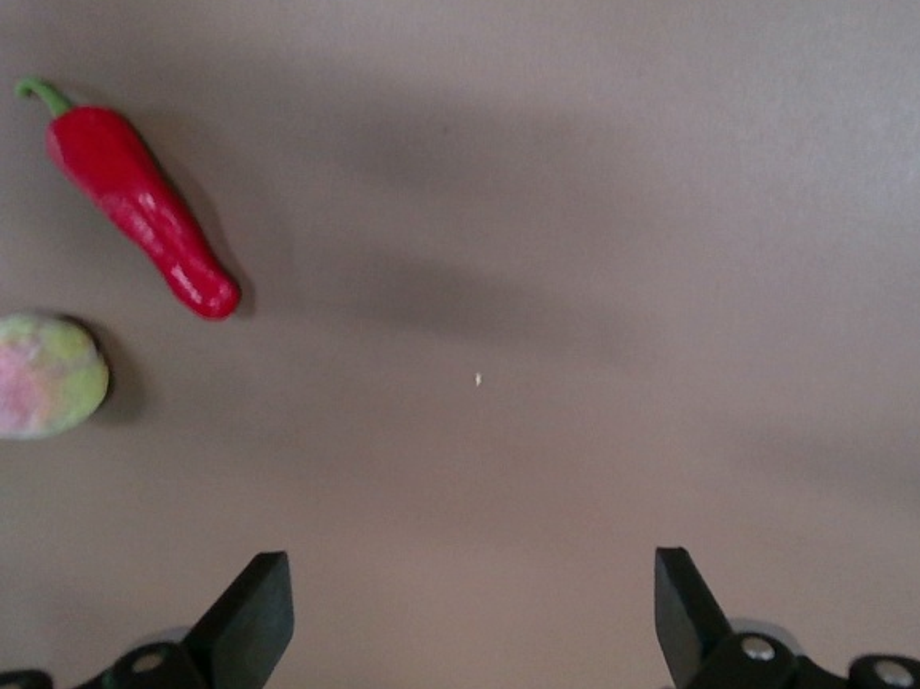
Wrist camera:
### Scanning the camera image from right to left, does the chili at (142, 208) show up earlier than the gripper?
No.

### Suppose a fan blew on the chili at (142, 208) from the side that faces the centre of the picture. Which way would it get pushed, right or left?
Left.

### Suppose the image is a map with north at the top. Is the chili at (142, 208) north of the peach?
Yes.

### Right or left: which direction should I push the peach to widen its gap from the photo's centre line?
Left.

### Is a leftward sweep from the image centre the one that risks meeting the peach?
Yes.

